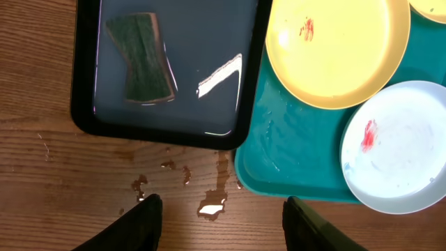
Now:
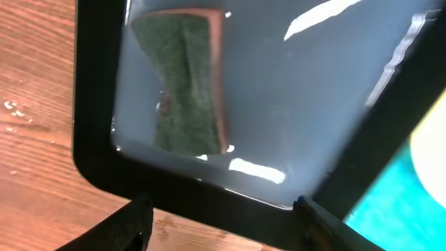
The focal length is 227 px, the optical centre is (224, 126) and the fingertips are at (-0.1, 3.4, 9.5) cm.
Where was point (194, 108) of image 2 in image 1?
[149, 68]
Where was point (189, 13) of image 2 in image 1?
[138, 14]
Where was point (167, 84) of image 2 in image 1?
[131, 54]
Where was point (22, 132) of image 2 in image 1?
[12, 126]
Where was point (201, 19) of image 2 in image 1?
[146, 14]
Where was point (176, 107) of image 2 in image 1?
[138, 65]
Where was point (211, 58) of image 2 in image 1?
[154, 37]
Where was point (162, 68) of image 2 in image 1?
[126, 45]
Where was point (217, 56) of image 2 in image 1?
[158, 37]
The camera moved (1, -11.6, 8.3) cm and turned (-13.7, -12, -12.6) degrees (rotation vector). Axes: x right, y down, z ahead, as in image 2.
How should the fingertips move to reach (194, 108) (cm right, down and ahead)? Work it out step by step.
Match in image 1: (149, 68)
Lens distortion: small
With the camera's turn undone = (149, 68) rotated by (13.7, 12, 12.6) degrees = (215, -2)
Parallax in y = -2 - 108 = -110 px
Pixels from centre = -2 - 126 = -128 px
Depth = (focal length × move down - pixels from centre × move ahead) / parallax = (227 × (-11.6) - (-128) × 8.3) / (-110) = (-2633.2 - (-1062.4)) / (-110) = -1570.8 / (-110) = 14.3 cm
Right of the camera = (x - centre x) × depth / focal length = (194 - 224) × 14.3 / 227 = -1.9 cm
Down from the camera = (y - centre y) × depth / focal length = (108 - 126) × 14.3 / 227 = -1.1 cm
From the fingertips = (right, down, depth) - fingertips = (-1.9, -1.1, 14.3) - (-0.1, 3.4, 9.5) = (-1.8, -4.5, 4.8) cm
Would closing now pinch that exact spot? no
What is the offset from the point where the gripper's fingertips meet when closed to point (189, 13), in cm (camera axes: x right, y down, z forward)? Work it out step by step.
Match in image 1: (138, 14)
Lens distortion: small
With the camera's turn undone = (138, 14) rotated by (13.7, 12, 12.6) degrees = (214, -70)
Parallax in y = -70 - 13 = -83 px
Pixels from centre = -70 - 126 = -196 px
Depth = (focal length × move down - pixels from centre × move ahead) / parallax = (227 × (-11.6) - (-196) × 8.3) / (-83) = (-2633.2 - (-1626.8)) / (-83) = -1006.4 / (-83) = 12.1 cm
Right of the camera = (x - centre x) × depth / focal length = (189 - 224) × 12.1 / 227 = -1.9 cm
Down from the camera = (y - centre y) × depth / focal length = (13 - 126) × 12.1 / 227 = -6.0 cm
From the fingertips = (right, down, depth) - fingertips = (-1.9, -6.0, 12.1) - (-0.1, 3.4, 9.5) = (-1.8, -9.4, 2.6) cm
Would closing now pinch that exact spot? no
